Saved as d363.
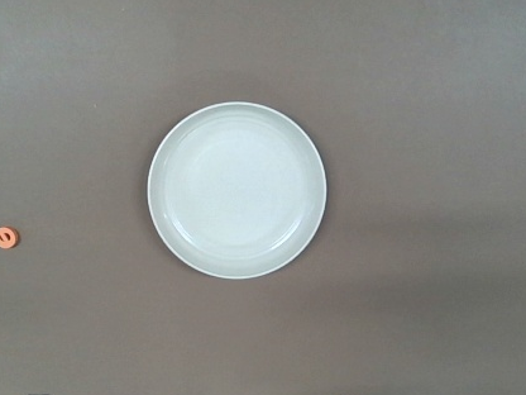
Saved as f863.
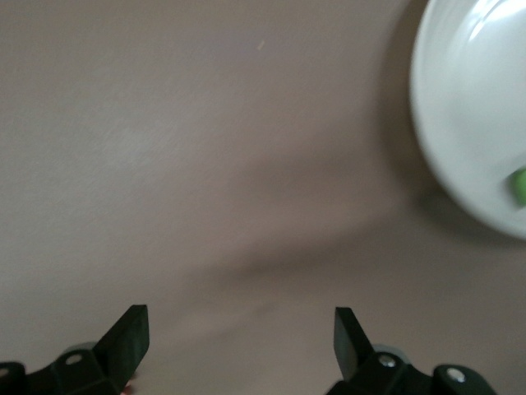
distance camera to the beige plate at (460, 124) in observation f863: 7.8 inches
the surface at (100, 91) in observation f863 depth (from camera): 8.1 inches
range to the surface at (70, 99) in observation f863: 8.2 inches
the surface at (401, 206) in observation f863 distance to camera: 8.4 inches
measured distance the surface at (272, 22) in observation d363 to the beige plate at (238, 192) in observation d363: 7.4 inches
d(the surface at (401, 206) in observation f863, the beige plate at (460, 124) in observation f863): 2.4 inches
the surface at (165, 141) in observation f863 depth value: 8.3 inches
